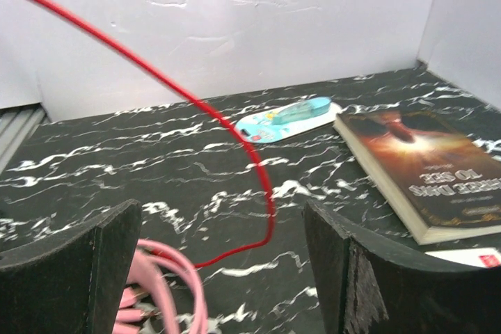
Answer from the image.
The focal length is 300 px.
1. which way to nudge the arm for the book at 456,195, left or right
right
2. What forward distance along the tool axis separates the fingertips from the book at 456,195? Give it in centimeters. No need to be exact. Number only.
9
